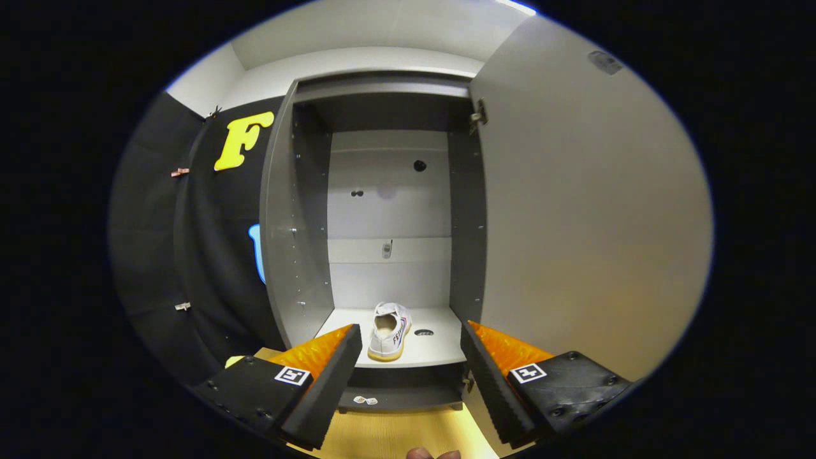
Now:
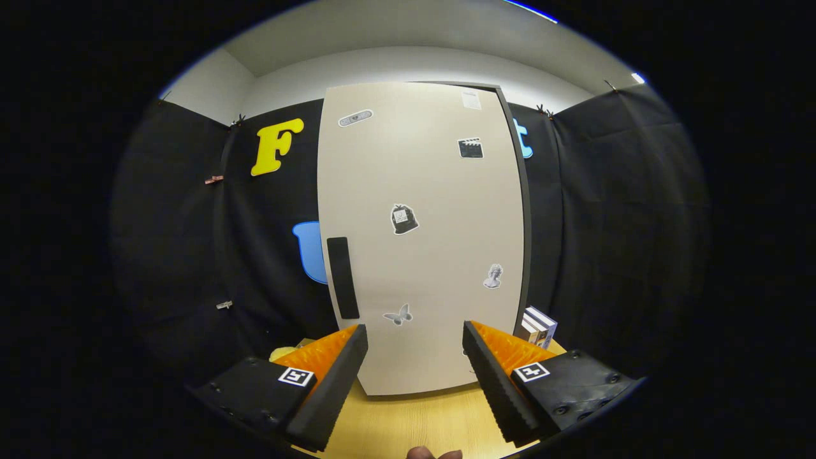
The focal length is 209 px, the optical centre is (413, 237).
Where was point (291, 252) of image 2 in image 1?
[246, 255]
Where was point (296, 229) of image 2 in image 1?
[251, 231]
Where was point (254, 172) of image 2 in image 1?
[217, 166]
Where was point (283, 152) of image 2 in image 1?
[248, 146]
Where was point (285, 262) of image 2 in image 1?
[240, 265]
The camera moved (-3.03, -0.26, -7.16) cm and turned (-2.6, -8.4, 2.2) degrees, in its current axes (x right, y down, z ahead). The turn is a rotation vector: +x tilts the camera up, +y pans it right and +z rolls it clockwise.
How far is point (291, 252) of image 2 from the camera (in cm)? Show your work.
Same point in image 1: (246, 255)
Lens distortion: too large to triangulate
Depth by eye ~ 76.4 cm
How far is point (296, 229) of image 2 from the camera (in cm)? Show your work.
Same point in image 1: (251, 231)
Lens distortion: too large to triangulate
Depth by eye ~ 75.4 cm
